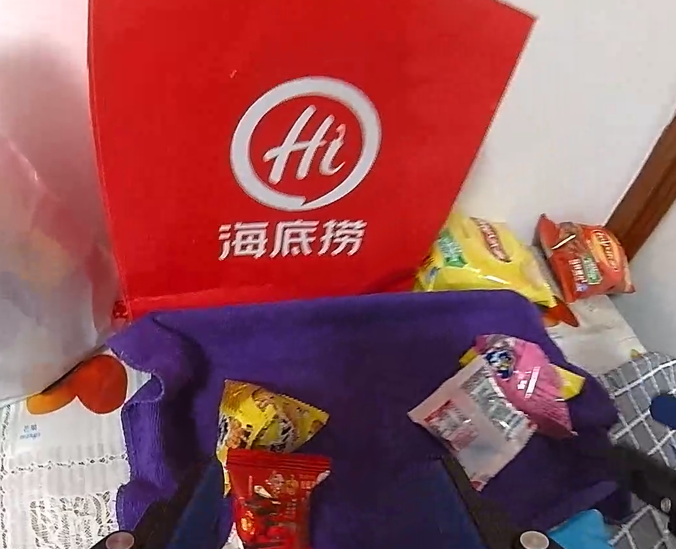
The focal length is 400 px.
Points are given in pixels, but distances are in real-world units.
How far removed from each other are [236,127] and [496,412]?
240mm

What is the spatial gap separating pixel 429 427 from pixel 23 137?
1.167ft

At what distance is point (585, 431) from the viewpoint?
0.270 meters

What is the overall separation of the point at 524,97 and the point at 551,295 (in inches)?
8.77

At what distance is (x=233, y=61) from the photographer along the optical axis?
6.59 inches

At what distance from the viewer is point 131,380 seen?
9.87 inches

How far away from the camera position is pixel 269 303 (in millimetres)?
283

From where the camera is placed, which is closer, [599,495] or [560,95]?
[599,495]

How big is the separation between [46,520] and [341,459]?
196mm

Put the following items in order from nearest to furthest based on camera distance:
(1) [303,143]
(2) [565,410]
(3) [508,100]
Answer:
(1) [303,143]
(2) [565,410]
(3) [508,100]

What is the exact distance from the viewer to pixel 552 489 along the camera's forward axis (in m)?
0.242

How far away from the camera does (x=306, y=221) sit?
0.827ft

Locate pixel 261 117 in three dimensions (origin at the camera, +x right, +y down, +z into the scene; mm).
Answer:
(-38, -83, 195)

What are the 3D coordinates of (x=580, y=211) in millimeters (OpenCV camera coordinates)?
(363, -113, 527)

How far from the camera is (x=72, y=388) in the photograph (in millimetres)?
231

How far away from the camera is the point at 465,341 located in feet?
1.096

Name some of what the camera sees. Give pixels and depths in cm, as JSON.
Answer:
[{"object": "red packet", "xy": [272, 510], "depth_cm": 17.1}, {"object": "purple cloth", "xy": [365, 357], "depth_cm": 30.1}]

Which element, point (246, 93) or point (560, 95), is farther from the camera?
point (560, 95)
